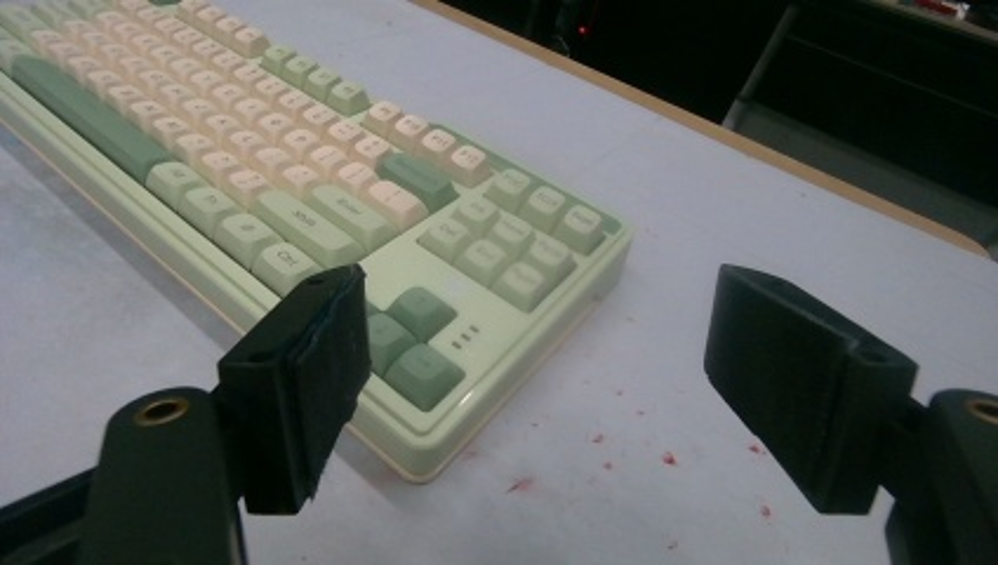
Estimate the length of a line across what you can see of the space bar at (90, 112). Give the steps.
True size ≈ 1.8 cm
Edge pixels: (77, 130), (101, 100)
Size in pixels = sqrt((101 - 77)^2 + (130 - 100)^2) = 38 px
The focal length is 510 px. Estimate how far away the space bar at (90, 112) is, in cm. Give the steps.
Distance from the camera = focal length * true size / size in pixels = 510 * 1.8 / 38 = 24.2 cm
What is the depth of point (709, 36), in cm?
155.2
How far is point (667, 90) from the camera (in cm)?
171.7
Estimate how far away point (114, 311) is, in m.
0.188
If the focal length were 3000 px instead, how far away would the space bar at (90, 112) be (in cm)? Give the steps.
Distance from the camera = focal length * true size / size in pixels = 3000 * 1.8 / 38 = 142.1 cm
